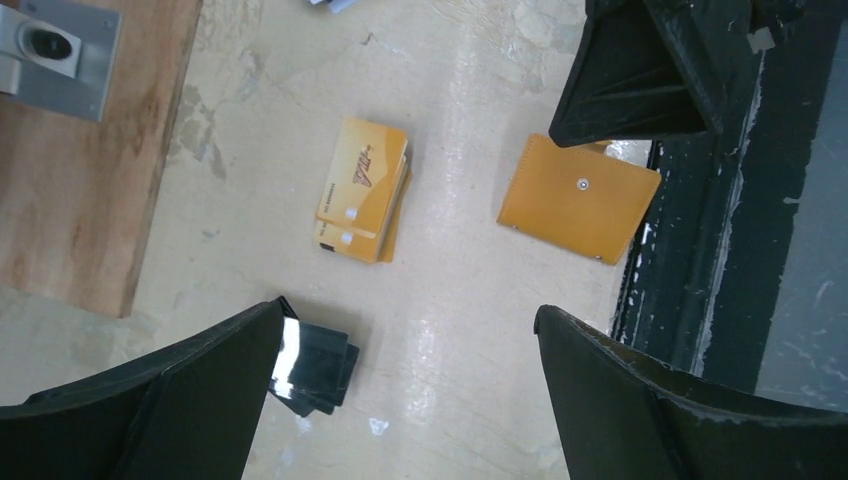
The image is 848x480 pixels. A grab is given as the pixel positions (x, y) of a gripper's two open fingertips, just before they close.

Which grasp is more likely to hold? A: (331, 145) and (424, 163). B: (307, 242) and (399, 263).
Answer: A

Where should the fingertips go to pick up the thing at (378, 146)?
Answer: [[320, 179], [415, 201]]

